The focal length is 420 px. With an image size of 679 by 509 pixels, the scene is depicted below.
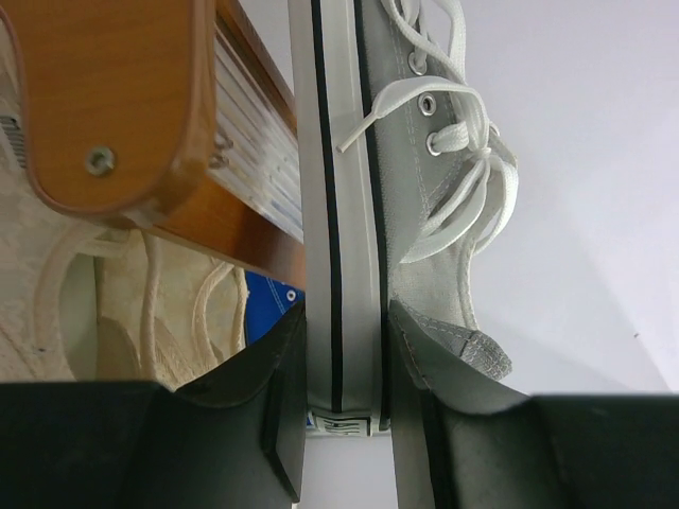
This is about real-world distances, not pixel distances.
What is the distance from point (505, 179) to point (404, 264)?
5.7 centimetres

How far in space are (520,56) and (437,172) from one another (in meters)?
0.280

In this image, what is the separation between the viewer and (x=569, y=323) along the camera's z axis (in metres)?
0.688

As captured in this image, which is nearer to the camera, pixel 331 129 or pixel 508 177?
pixel 331 129

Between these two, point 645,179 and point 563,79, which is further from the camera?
point 645,179

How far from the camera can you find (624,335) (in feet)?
2.313

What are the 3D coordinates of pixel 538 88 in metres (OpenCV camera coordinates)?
(0.184, -0.159, 0.391)

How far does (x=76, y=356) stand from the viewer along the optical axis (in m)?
0.169

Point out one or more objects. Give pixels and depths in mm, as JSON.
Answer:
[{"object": "sneaker", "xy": [424, 191], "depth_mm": 159}]

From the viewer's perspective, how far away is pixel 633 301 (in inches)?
24.79

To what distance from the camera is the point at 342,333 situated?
12.5 cm

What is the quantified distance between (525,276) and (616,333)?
0.806 feet

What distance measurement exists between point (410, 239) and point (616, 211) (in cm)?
46.3

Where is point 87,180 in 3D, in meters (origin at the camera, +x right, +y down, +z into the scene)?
(-0.053, -0.015, 0.085)

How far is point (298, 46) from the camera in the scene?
135 millimetres

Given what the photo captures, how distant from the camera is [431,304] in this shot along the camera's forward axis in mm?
167

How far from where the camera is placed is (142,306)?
177 mm

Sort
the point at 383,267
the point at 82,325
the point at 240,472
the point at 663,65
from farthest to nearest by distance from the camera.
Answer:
the point at 663,65 > the point at 82,325 > the point at 383,267 > the point at 240,472
